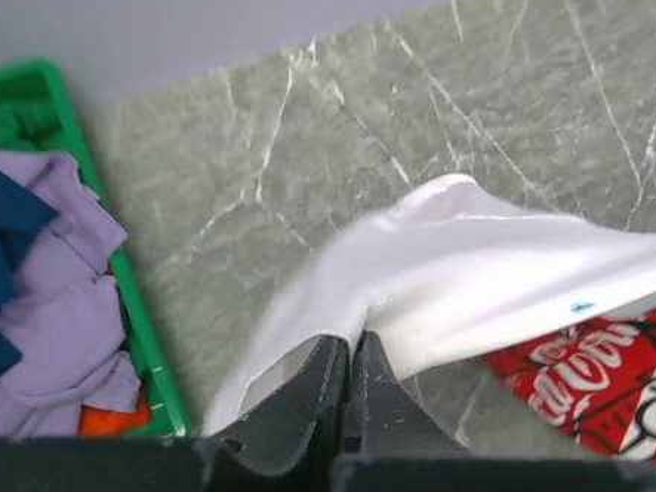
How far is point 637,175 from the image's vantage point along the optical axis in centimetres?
60.5

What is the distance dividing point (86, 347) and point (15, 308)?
6.1 cm

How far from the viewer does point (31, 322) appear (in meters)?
0.456

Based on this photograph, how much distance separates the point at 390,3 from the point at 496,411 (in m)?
0.450

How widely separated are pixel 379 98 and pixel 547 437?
14.91 inches

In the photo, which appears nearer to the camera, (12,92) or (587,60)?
(12,92)

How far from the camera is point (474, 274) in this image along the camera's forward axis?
0.182 metres

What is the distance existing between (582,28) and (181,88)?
18.39 inches

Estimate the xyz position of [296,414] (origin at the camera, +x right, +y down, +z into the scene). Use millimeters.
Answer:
(-5, 26, 89)

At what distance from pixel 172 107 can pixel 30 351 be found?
27.8cm

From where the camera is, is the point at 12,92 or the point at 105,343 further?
the point at 12,92

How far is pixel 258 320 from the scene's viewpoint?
1.728ft

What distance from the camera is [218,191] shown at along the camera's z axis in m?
0.573

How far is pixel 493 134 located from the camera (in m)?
0.614

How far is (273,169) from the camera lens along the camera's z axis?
0.585 m

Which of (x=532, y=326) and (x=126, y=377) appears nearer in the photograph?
(x=532, y=326)

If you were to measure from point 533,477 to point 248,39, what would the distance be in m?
0.632

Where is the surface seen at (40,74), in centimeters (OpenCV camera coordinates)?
(-25.3, -15.1, 54.1)

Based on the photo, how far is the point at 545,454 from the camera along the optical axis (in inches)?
19.36

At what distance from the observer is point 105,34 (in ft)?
1.779

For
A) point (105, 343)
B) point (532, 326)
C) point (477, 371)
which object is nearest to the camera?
point (532, 326)

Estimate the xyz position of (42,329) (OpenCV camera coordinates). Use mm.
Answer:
(-216, 64, 455)

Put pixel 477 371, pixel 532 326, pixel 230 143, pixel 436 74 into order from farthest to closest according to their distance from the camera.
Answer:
pixel 436 74 > pixel 230 143 > pixel 477 371 > pixel 532 326
